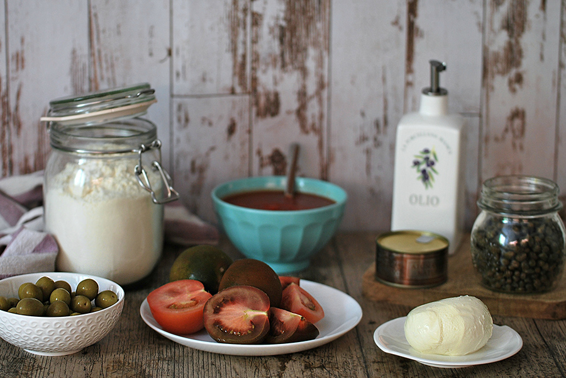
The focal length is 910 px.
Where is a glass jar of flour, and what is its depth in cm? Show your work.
Location: (105, 183)
Edges: (102, 91), (113, 280)
Apparent size = sqrt((113 - 102)**2 + (280 - 91)**2) = 189 px
Physical size ~ 19.6 cm
Depth = focal length * physical size / apparent size = 910 * 19.6 / 189 = 94.4 cm
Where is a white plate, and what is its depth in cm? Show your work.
Location: (326, 326)
Edges: (147, 324), (360, 313)
Apparent size = sqrt((360 - 147)**2 + (324 - 313)**2) = 213 px
Physical size ~ 20.8 cm
Depth = focal length * physical size / apparent size = 910 * 20.8 / 213 = 88.9 cm
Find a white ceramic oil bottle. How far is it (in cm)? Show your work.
Location: (431, 166)
Edges: (431, 60), (449, 253)
Apparent size = sqrt((449 - 431)**2 + (253 - 60)**2) = 194 px
Physical size ~ 21.9 cm
Depth = focal length * physical size / apparent size = 910 * 21.9 / 194 = 102.7 cm
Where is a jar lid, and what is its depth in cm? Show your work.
Location: (102, 105)
Edges: (41, 118), (155, 96)
Apparent size = sqrt((155 - 41)**2 + (118 - 96)**2) = 116 px
Physical size ~ 11.9 cm
Depth = focal length * physical size / apparent size = 910 * 11.9 / 116 = 93.4 cm
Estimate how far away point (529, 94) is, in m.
1.127
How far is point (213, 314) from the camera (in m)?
0.841
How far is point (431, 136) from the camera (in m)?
1.024
